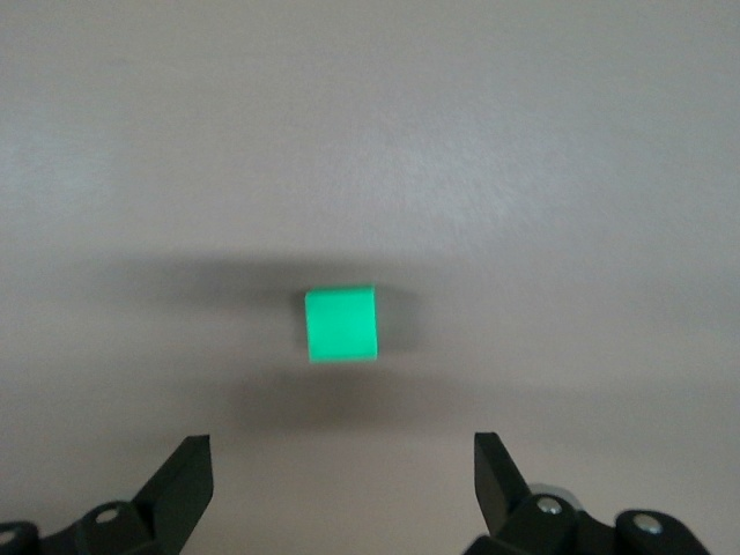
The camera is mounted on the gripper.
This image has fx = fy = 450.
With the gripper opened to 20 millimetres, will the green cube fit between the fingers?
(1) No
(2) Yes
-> 1
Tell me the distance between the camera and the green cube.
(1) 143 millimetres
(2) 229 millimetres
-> 2
